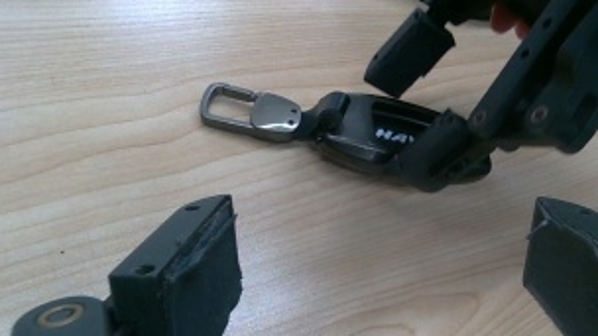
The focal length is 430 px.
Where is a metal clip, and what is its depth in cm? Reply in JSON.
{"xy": [274, 122], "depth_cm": 18.3}
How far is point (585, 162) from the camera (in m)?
0.257
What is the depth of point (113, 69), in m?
0.181
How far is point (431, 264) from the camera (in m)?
0.185
